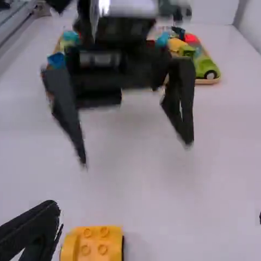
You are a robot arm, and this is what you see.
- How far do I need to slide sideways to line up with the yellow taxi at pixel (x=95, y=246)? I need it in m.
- left 0.064 meters
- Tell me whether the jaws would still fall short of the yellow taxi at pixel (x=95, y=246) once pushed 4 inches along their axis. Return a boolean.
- false
